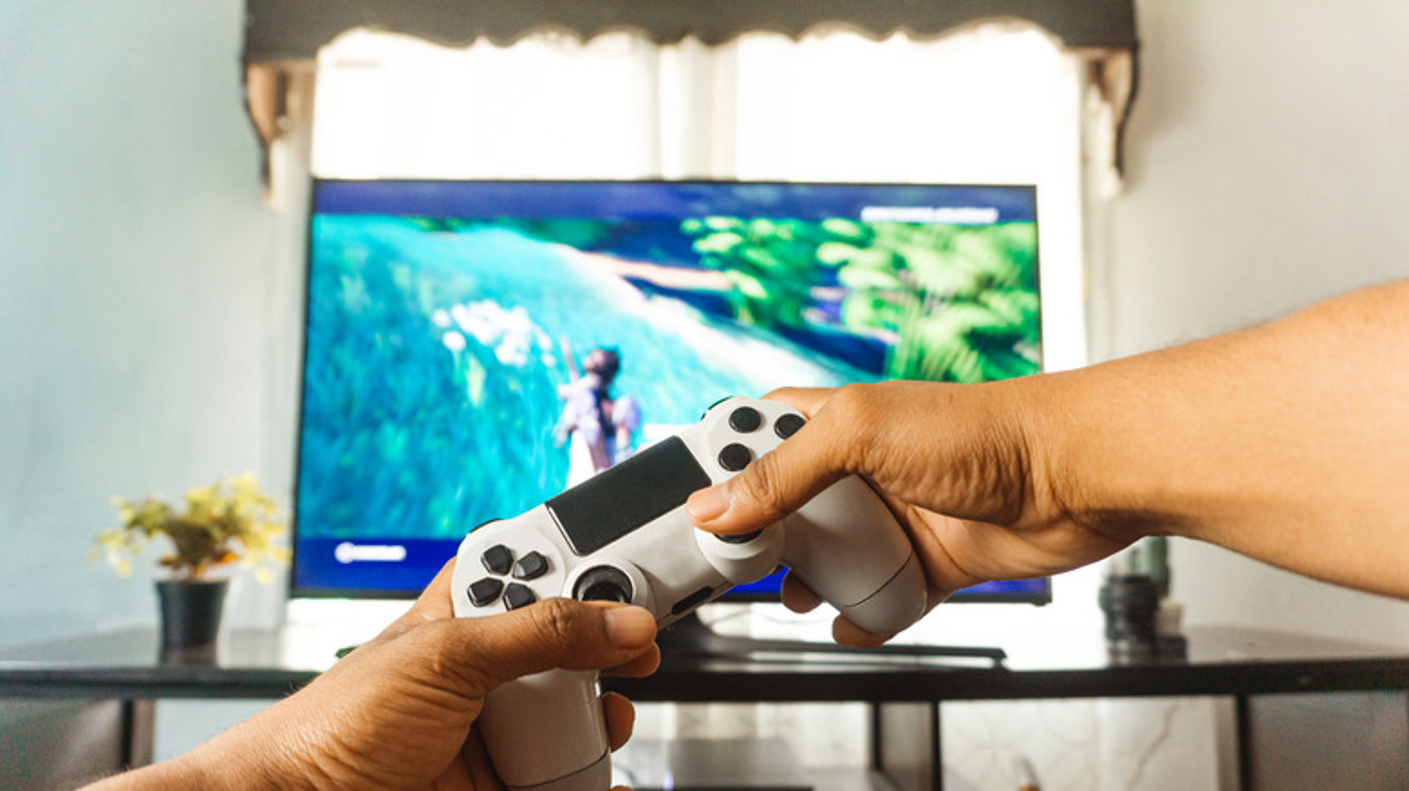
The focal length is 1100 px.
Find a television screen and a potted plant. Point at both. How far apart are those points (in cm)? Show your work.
Television screen: pixel (613, 338), depth ≈ 144.3 cm
Potted plant: pixel (197, 549), depth ≈ 142.2 cm
Gap across the image ≈ 60.2 cm
Depth gap = 144.3 - 142.2 = 2.1 cm
Distance = √(gap across the image² + depth gap²) = √(60.2² + 2.1²) = 60.2 cm
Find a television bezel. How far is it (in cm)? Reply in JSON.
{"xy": [730, 595], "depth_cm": 138.7}
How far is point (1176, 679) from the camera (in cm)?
120.0
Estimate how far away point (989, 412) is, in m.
0.787
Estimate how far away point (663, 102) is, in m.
1.920
